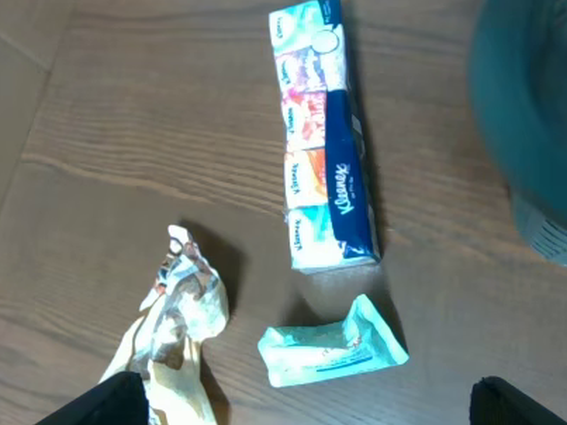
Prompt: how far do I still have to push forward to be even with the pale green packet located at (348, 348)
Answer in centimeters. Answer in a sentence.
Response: Measured along the approach axis, the fingertips are short of the pale green packet located at (348, 348) by 22.6 cm.

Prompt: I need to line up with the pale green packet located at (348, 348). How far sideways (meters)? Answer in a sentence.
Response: The left/right gap between the gripper fingers and the pale green packet located at (348, 348) measures 0.033 m to the right.

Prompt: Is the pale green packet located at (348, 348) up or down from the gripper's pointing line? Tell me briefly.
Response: Move down.

